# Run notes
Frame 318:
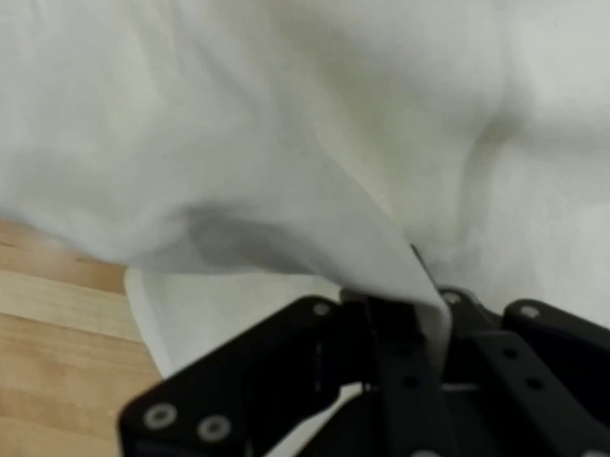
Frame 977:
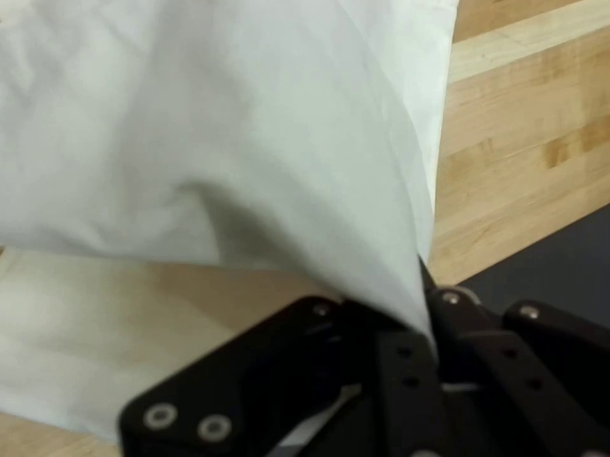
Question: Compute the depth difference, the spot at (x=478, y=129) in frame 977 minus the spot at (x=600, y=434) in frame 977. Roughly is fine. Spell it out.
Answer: Two hundred seventy-six millimetres.

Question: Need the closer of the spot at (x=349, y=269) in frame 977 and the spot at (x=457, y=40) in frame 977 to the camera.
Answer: The spot at (x=349, y=269) in frame 977.

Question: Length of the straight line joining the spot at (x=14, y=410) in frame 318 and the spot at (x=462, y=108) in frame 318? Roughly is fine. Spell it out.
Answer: Two hundred seventy-seven millimetres.

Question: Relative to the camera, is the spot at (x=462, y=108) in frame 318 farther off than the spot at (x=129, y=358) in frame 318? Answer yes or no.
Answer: No.

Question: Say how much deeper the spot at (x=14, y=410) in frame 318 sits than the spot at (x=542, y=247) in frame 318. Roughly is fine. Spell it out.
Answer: Eighty-one millimetres.

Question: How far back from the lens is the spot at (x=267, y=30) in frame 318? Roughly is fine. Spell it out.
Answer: One hundred fifty-eight millimetres.

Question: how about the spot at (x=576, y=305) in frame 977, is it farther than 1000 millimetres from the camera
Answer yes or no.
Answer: Yes.

